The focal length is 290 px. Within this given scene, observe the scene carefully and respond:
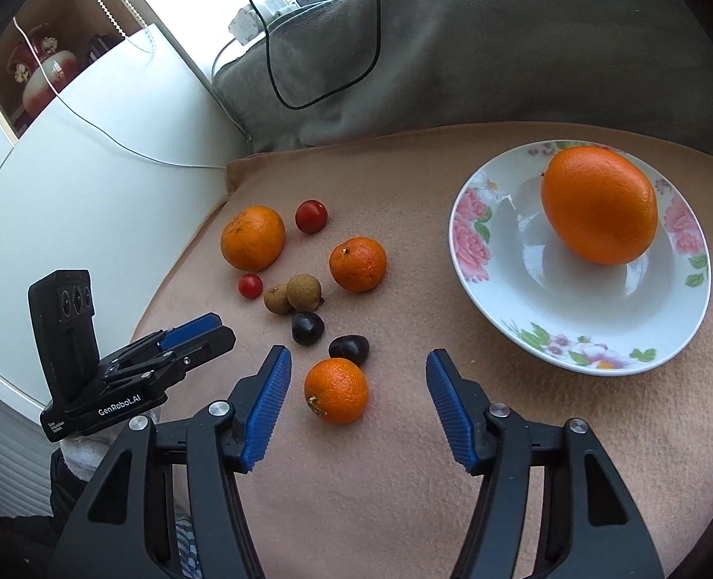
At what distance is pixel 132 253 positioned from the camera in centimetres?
34.4

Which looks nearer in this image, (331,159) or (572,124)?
(572,124)

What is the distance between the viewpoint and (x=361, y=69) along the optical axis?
0.776 feet

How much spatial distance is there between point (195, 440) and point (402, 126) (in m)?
0.319

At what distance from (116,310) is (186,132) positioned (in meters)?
0.311

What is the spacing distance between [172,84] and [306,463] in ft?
1.802

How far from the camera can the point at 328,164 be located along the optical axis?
0.348m

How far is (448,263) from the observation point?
0.188m

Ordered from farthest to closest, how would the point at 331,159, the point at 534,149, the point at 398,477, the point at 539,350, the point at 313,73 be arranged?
the point at 331,159
the point at 313,73
the point at 534,149
the point at 398,477
the point at 539,350

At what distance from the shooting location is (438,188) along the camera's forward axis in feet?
0.759

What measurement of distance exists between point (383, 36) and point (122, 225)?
1.402 feet

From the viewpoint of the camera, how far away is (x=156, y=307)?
14.53 inches

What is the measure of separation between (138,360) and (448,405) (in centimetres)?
23.4

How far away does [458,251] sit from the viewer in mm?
152

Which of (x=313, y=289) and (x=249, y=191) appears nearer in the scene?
(x=313, y=289)

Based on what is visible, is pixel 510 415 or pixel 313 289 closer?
pixel 510 415

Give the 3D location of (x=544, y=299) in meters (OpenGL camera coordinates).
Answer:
(0.105, -0.006, -0.137)

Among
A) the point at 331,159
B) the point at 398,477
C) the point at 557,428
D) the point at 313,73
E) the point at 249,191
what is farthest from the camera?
the point at 249,191

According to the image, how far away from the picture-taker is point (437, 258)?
0.194 m

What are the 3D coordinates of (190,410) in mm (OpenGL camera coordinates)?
(-151, -112, -215)

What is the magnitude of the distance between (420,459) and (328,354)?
0.093m

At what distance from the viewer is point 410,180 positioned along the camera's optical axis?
0.255m

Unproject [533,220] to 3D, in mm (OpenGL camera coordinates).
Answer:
(120, 46, -165)
